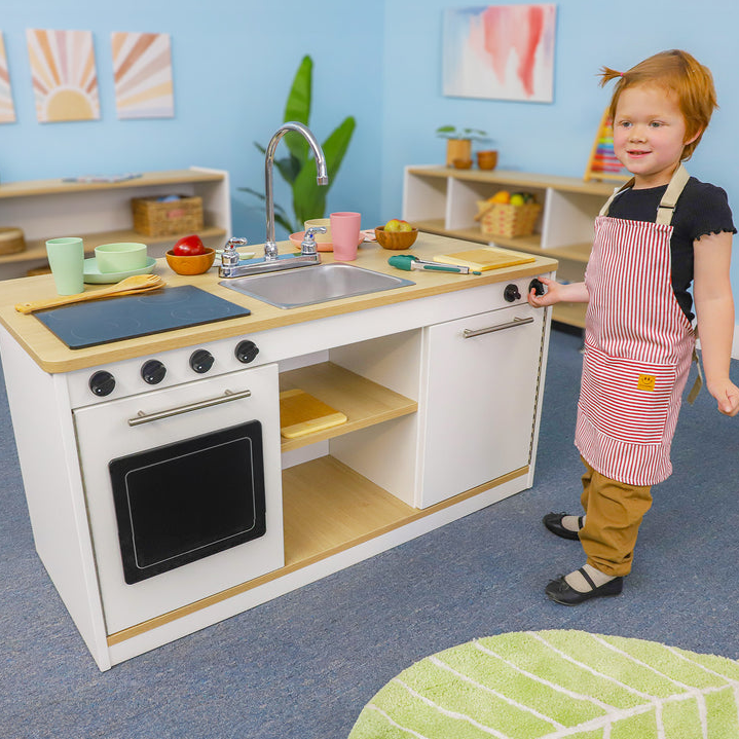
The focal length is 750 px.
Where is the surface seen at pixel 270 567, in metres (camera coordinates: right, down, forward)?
(-0.25, 0.50, 1.87)

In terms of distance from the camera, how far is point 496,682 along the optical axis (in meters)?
1.64

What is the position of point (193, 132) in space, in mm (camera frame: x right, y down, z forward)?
(-1026, -1385, 4373)

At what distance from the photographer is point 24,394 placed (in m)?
1.67

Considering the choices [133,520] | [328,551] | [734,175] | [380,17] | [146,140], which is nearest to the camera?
[133,520]

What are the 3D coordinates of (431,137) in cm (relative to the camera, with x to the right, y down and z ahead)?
(40, -151, 489)

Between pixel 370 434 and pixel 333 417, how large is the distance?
0.34m

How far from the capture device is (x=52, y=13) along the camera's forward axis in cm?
372

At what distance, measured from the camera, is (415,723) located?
1.54 m

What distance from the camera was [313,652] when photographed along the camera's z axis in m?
1.75

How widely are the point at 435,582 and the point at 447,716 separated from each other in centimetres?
48

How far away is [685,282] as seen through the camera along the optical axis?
1677mm

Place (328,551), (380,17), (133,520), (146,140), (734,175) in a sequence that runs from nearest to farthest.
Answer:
(133,520) → (328,551) → (734,175) → (146,140) → (380,17)

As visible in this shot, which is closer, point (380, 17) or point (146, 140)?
point (146, 140)

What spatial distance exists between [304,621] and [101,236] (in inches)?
110

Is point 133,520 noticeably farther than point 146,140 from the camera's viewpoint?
No

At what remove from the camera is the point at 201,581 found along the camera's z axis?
5.77 ft

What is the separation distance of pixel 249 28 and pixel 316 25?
475 mm

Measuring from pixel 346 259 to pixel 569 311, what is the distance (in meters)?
2.35

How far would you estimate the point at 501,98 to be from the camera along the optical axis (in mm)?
4370

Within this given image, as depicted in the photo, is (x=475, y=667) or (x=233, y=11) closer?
(x=475, y=667)

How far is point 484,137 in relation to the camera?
14.8 ft

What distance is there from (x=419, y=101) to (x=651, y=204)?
3.52m
